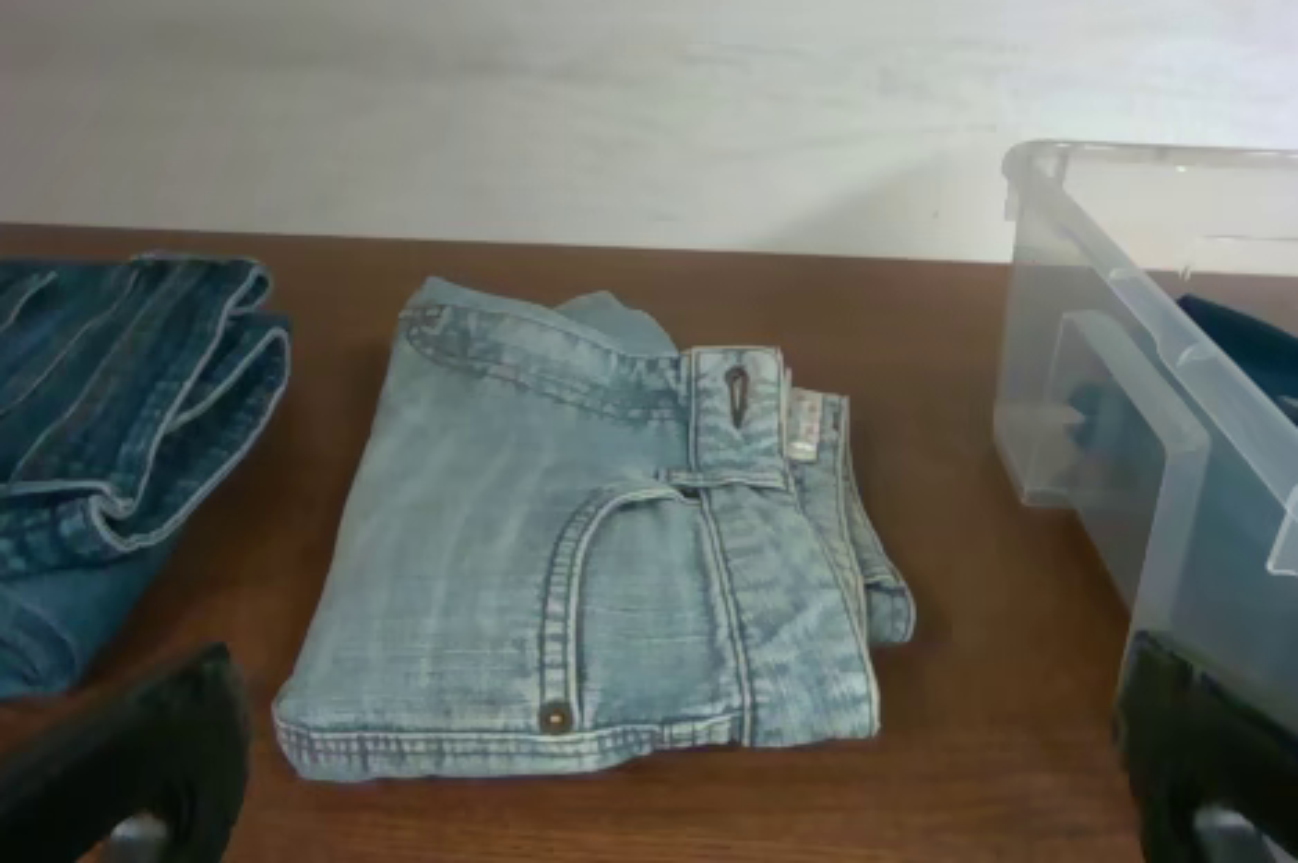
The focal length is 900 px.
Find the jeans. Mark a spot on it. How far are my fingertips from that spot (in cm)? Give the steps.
Where the fingertips would meet: pixel (677, 686), depth ≈ 9.5 cm
Jeans: pixel (615, 587), depth ≈ 28.5 cm
Forward = object depth - fingertip depth = 28.5 - 9.5 = 19.0 cm
Right of the fingertips ≈ -2.2 cm
Down from the fingertips ≈ 3.5 cm
Distance = √(forward² + right² + down²) = √(19.0² + (-2.2)² + 3.5²) = 19.4 cm
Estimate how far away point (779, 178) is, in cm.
60.9
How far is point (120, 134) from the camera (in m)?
0.619
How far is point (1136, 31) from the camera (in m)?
0.550
